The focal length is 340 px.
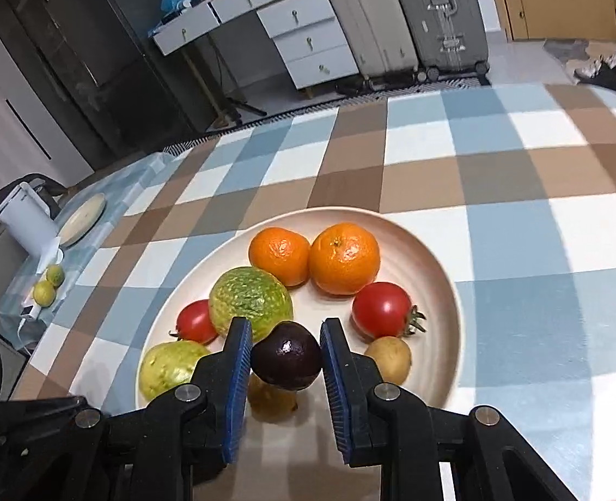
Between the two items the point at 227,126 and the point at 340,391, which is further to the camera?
the point at 227,126

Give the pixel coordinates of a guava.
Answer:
(249, 301)

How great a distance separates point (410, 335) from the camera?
0.557 ft

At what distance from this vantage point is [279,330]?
0.121 m

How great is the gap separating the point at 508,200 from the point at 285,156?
0.244 metres

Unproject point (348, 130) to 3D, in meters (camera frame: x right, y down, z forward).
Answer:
(0.047, -0.134, 0.357)

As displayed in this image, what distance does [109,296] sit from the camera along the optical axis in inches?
12.58

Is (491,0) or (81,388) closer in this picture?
(81,388)

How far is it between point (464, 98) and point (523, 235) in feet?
0.689

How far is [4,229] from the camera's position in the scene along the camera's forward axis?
2.788 ft

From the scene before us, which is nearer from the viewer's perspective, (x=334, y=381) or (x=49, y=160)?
(x=334, y=381)

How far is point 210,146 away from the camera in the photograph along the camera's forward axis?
19.43 inches

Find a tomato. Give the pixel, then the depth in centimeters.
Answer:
(382,309), 16.2 centimeters

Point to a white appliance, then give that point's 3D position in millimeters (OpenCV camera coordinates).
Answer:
[30, 219], at (-873, -96, 783)

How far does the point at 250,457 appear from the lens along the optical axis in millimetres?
154

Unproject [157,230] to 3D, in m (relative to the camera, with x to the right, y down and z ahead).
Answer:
(-0.181, -0.024, 0.374)

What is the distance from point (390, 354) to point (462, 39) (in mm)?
1600

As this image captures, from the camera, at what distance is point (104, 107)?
1882 mm

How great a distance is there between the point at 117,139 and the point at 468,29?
2390mm

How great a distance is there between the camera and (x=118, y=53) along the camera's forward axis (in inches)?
59.29
